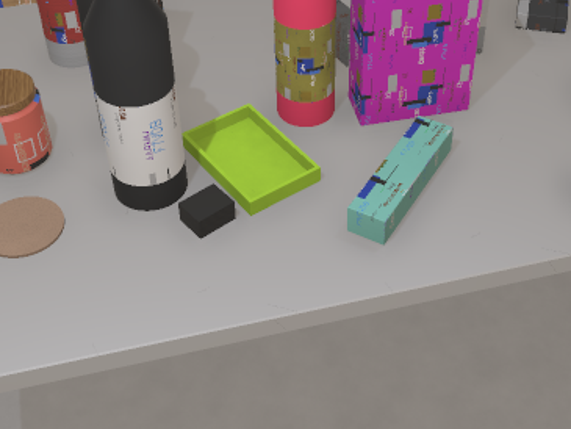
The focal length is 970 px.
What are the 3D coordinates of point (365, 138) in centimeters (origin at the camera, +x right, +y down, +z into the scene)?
(10.2, -9.7, 123.1)

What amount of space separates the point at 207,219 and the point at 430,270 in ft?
0.842

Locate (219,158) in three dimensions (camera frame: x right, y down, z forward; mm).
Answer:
(-81, -69, 1205)

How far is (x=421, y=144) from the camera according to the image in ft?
3.810

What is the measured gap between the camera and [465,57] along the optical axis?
1.203 m

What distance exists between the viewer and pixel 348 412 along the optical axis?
1.693 meters

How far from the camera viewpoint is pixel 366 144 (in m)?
1.222

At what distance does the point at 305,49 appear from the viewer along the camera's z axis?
1164mm

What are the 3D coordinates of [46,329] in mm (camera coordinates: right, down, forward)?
(-249, 119, 1026)

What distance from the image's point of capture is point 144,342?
3.317 ft

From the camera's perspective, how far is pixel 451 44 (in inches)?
46.66

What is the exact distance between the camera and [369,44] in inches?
45.66

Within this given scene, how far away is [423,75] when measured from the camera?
1.211 m
